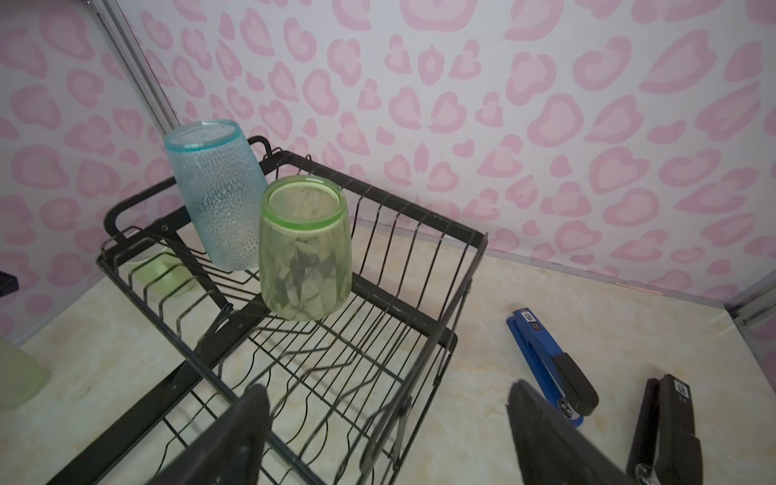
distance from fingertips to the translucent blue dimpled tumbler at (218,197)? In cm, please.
21.1
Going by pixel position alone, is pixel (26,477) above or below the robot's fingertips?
below
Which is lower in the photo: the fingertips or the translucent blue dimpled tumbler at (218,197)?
the fingertips
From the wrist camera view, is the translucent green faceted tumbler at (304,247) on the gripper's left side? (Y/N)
Y
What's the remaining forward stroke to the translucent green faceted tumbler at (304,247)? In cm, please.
10.8
